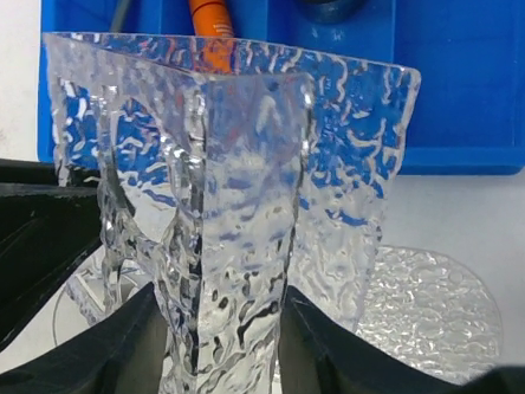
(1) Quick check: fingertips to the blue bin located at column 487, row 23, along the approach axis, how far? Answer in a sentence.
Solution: Measured along the approach axis, the fingertips are short of the blue bin located at column 487, row 23 by 0.238 m.
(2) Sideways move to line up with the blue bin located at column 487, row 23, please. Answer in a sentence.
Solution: For the fingers to line up with the blue bin located at column 487, row 23, the hand should shift 0.183 m right.
